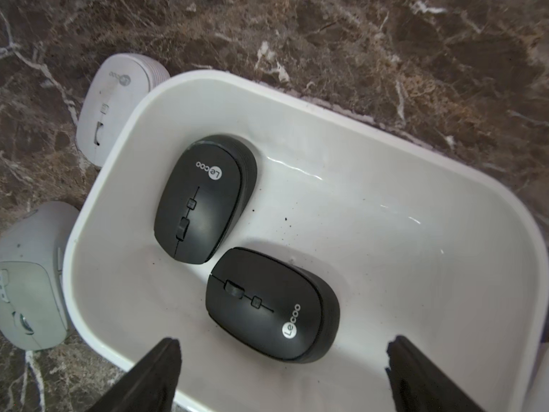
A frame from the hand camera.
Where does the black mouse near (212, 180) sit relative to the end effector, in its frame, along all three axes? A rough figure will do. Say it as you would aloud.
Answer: Fifty millimetres left, then thirty-one millimetres up, then one hundred two millimetres forward
